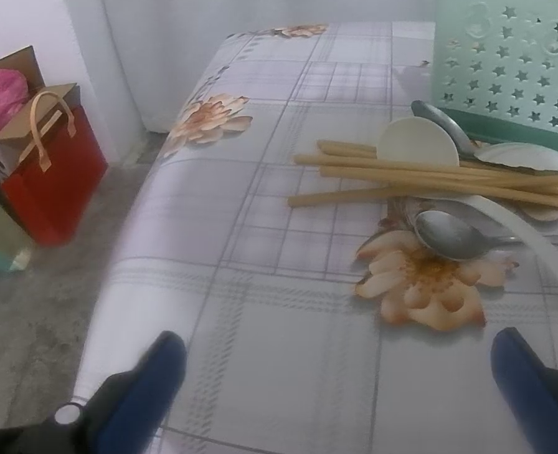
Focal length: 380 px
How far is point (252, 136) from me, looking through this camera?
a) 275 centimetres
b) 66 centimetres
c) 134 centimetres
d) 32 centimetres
d
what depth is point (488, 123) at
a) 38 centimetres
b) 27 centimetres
b
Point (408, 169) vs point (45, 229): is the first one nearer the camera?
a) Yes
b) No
a
